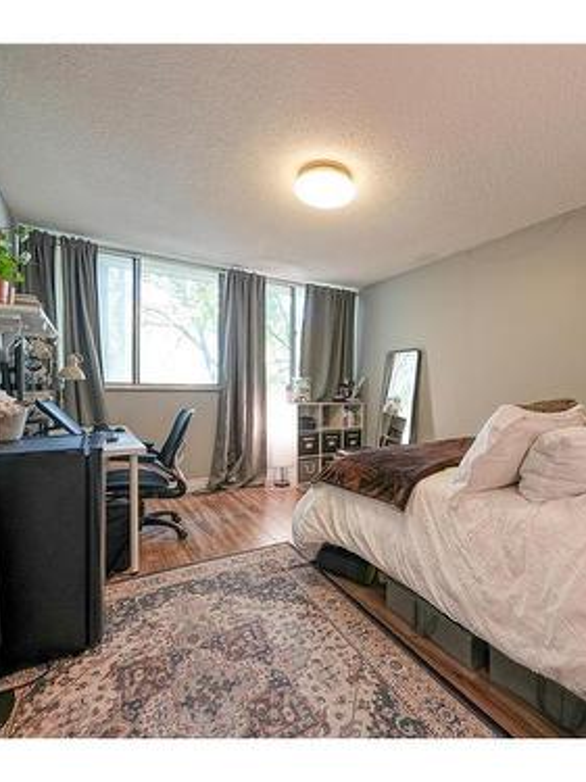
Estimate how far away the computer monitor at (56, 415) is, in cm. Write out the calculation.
Edges: (38, 399), (78, 435)
Physical size ≈ 32.9 cm
Size in the image = √((78 − 38)² + (435 − 399)²) = 54 px
Focal length ≈ 390 px
Distance from the camera = focal length × physical size / size in the image = 390 × 32.9 / 54 = 237.6 cm
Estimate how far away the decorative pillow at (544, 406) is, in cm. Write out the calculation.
Edges: (520, 407), (577, 401)
Physical size ≈ 29.6 cm
Size in the image = √((577 − 520)² + (407 − 401)²) = 57 px
Distance from the camera = focal length × physical size / size in the image = 390 × 29.6 / 57 = 202.5 cm
